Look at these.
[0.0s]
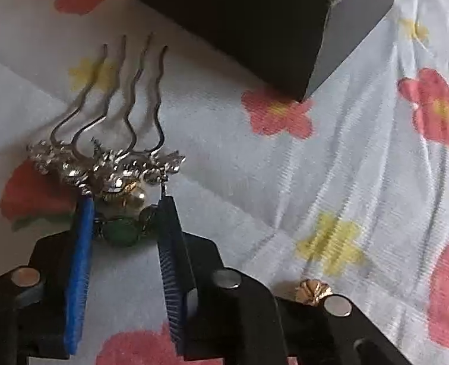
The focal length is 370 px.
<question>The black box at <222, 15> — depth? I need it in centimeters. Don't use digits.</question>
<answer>sixteen centimetres</answer>
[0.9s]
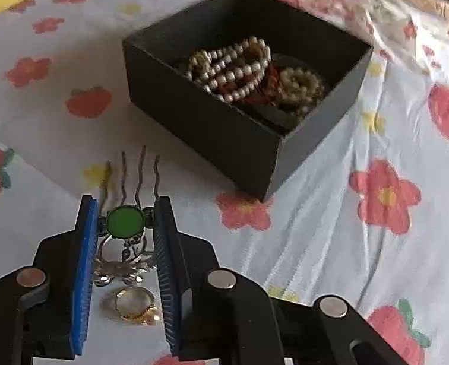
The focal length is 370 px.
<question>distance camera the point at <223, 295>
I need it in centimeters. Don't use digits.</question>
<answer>eight centimetres</answer>
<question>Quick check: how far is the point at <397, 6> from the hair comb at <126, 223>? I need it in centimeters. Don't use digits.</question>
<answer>one hundred fourteen centimetres</answer>
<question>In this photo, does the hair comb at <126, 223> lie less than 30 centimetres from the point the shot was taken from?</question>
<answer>yep</answer>
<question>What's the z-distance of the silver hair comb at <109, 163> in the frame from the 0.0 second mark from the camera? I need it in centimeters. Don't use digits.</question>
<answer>fourteen centimetres</answer>
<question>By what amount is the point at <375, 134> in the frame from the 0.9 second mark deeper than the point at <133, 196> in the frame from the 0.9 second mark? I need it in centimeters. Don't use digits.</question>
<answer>five centimetres</answer>
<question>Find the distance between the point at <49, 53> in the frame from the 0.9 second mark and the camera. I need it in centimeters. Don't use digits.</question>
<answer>twenty-nine centimetres</answer>
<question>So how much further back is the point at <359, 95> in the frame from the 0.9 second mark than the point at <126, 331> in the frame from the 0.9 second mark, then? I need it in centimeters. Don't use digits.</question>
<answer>twelve centimetres</answer>
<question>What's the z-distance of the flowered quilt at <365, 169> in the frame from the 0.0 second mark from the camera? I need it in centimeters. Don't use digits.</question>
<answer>fifteen centimetres</answer>
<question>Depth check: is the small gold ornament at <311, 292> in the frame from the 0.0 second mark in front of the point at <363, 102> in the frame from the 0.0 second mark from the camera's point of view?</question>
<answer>yep</answer>
